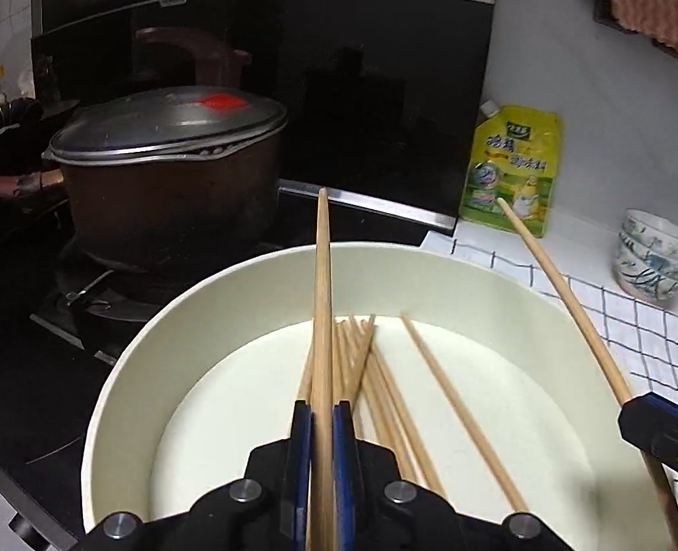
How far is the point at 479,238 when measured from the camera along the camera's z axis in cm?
49.4

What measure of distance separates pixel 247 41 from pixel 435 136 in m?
0.283

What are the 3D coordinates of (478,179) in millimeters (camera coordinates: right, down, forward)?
(190, -132, 516)

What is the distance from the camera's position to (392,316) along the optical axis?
0.983 feet

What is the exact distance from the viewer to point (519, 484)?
0.191 metres

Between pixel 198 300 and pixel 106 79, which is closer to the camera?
pixel 198 300

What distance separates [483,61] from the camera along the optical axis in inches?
15.68

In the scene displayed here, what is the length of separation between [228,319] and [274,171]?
12.6 cm

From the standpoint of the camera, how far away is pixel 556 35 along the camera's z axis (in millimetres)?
409

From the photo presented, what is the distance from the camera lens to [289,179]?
1.860 feet

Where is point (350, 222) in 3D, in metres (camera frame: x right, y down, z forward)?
(0.014, -0.066, 0.496)

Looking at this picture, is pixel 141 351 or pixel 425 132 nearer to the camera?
pixel 141 351

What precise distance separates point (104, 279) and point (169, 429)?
0.420ft

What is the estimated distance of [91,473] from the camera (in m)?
0.119

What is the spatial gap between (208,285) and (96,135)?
5.19 inches

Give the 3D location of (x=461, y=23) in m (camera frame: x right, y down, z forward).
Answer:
(0.143, -0.292, 0.383)

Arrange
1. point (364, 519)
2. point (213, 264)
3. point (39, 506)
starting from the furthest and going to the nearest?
point (213, 264) > point (39, 506) > point (364, 519)

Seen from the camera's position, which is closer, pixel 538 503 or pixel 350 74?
pixel 538 503

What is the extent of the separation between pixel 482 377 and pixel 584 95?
433 millimetres

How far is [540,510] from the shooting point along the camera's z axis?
17.7 centimetres

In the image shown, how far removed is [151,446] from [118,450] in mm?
36

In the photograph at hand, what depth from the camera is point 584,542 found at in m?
0.158

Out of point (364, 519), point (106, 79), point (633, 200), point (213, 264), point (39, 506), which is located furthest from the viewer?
point (106, 79)
